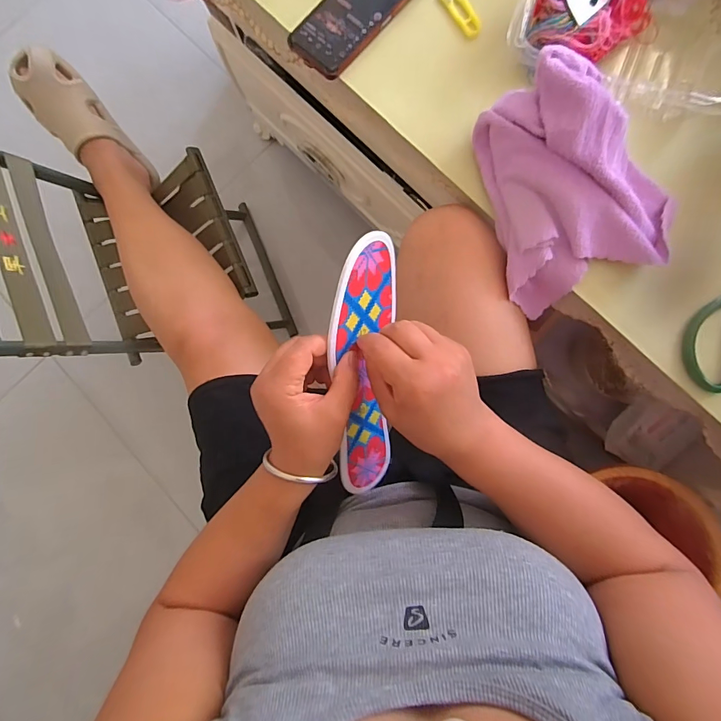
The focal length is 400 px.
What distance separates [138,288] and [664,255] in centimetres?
69.2

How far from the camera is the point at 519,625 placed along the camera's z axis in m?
0.255

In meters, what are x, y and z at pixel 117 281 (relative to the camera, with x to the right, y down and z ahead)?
(-0.427, -0.139, 0.710)

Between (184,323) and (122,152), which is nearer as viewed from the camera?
(184,323)

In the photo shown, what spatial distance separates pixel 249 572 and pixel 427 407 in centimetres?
22.1

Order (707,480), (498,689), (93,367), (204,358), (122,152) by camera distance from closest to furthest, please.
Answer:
(498,689)
(204,358)
(707,480)
(122,152)
(93,367)

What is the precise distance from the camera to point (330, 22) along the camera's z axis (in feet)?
1.523

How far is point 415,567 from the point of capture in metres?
0.288

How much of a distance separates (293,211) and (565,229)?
0.808m

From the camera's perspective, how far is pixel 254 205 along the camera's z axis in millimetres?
1081

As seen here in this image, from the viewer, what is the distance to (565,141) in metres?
0.368

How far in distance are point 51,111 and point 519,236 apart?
0.772m

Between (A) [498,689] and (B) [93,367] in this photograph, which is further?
(B) [93,367]

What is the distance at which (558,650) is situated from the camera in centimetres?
24.4

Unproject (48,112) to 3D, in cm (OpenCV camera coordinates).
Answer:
(-51.7, -41.0, 66.8)

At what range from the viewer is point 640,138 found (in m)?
0.444

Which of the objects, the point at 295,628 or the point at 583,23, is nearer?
the point at 295,628

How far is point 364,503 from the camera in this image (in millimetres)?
411

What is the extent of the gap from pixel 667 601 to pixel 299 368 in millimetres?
292

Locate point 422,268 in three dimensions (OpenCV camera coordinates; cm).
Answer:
(6.8, -10.1, 44.3)

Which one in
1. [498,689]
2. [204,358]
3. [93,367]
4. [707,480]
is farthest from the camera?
[93,367]

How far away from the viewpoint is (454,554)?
294 mm

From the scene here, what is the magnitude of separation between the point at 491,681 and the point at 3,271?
70.2cm
